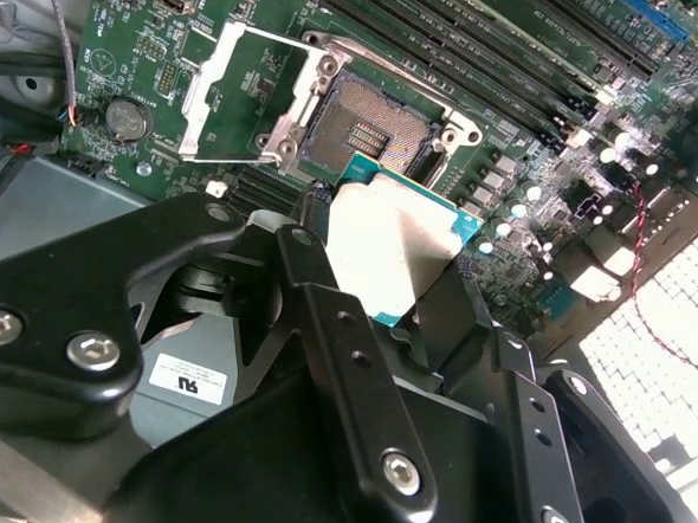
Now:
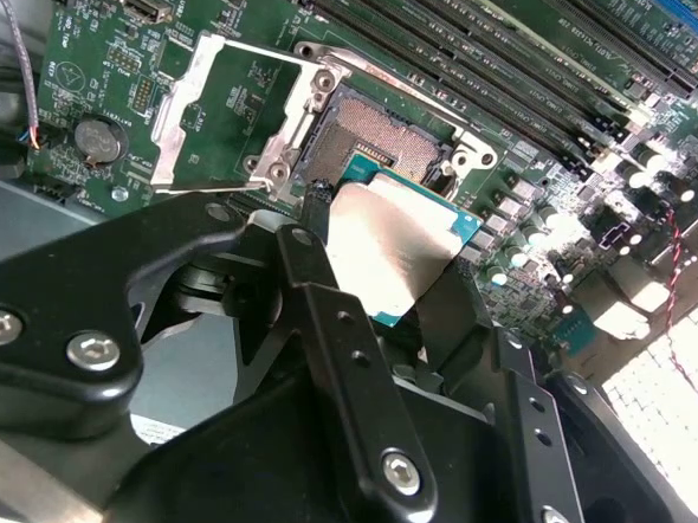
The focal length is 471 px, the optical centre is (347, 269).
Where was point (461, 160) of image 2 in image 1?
[450, 137]
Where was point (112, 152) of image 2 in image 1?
[139, 130]
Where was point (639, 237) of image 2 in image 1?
[610, 208]
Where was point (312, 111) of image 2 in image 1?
[318, 93]
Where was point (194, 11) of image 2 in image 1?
[214, 4]
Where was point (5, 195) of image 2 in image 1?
[42, 170]
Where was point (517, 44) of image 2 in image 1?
[497, 33]
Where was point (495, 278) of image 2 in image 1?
[482, 247]
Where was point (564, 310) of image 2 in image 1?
[545, 276]
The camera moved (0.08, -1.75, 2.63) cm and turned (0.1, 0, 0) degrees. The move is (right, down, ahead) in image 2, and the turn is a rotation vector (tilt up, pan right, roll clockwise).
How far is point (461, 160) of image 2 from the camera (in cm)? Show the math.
In image 1: (450, 137)
Lens distortion: small
Without the rotation = (450, 137) rotated by (-0.1, 0, 0) degrees = (450, 138)
Parallax in y = 138 − 160 = -22 px
Pixels from centre = 138 − 269 = -131 px
Depth = (focal length × move down − pixels from centre × move ahead) / parallax = (471 × (-1.75) − (-131) × 2.63) / (-22) = (-824.25 − (-344.53)) / (-22) = -479.72 / (-22) = 21.8 cm
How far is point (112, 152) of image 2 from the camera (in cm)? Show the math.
In image 1: (139, 130)
Lens distortion: small
Without the rotation = (139, 130) rotated by (-0.1, 0, 0) degrees = (139, 131)
Parallax in x = 139 − 112 = 27 px
Pixels from centre = 139 − 347 = -208 px
Depth = (focal length × move right − pixels from centre × move ahead) / parallax = (471 × 0.08 − (-208) × 2.63) / 27 = (37.68 − (-547.04)) / 27 = 584.72 / 27 = 21.7 cm
